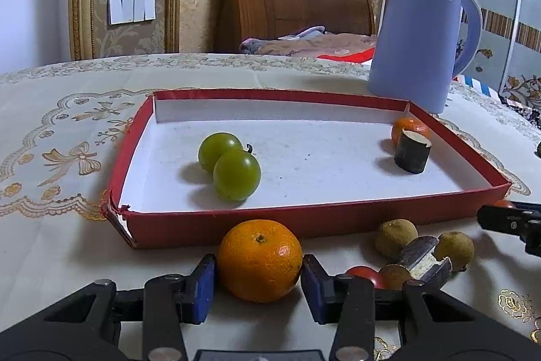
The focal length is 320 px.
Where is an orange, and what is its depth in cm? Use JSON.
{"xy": [259, 260], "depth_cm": 13.7}
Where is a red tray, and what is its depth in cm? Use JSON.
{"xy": [304, 220], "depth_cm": 18.8}
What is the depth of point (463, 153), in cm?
29.2
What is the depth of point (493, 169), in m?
0.251
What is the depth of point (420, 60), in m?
0.439
